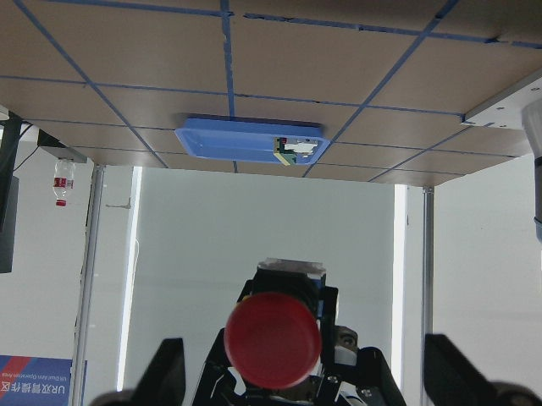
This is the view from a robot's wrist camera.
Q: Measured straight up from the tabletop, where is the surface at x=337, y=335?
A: 31.2 centimeters
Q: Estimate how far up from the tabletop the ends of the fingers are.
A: 30.5 centimeters
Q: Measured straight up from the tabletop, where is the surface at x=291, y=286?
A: 28.4 centimeters
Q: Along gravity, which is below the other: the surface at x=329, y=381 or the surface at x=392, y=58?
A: The surface at x=392, y=58
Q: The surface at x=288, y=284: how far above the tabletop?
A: 28.3 centimeters
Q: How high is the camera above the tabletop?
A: 26.8 centimeters
